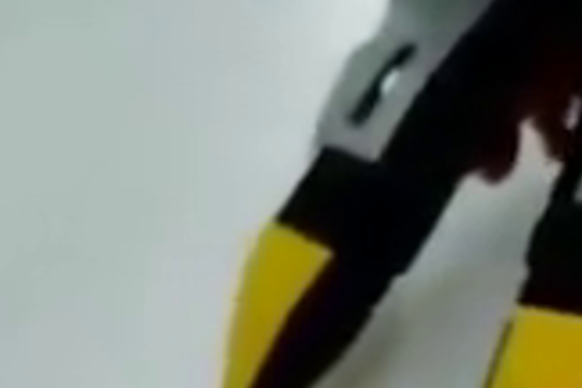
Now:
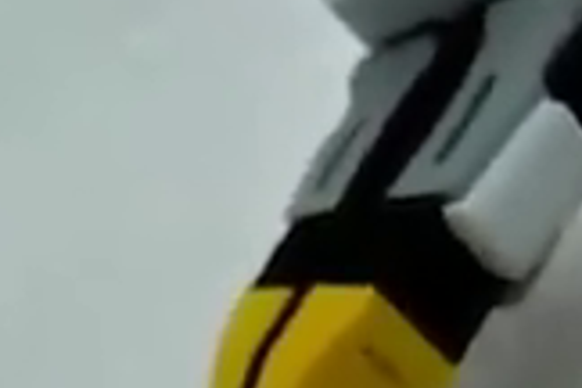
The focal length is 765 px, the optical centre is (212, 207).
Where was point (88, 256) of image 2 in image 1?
[84, 191]
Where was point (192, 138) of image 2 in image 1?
[190, 69]
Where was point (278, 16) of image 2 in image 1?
out of view
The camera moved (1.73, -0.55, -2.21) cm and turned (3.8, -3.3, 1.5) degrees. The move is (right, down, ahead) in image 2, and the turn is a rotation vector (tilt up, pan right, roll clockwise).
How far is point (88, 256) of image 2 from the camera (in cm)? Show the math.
In image 1: (84, 191)
Lens distortion: small
Without the rotation = (84, 191) rotated by (-3.8, 3.3, -1.5) degrees = (129, 244)
Parallax in x = 129 − 88 = 41 px
Pixels from centre = 129 − 212 = -83 px
Depth = (focal length × move right − pixels from centre × move ahead) / parallax = (765 × 1.73 − (-83) × (-2.21)) / 41 = (1323.45 − 183.43) / 41 = 1140.02 / 41 = 27.8 cm
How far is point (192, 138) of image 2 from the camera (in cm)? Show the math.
In image 1: (190, 69)
Lens distortion: small
Without the rotation = (190, 69) rotated by (-3.8, 3.3, -1.5) degrees = (231, 121)
Parallax in x = 231 − 192 = 39 px
Pixels from centre = 231 − 212 = 19 px
Depth = (focal length × move right − pixels from centre × move ahead) / parallax = (765 × 1.73 − 19 × (-2.21)) / 39 = (1323.45 − (-41.99)) / 39 = 1365.44 / 39 = 35.0 cm
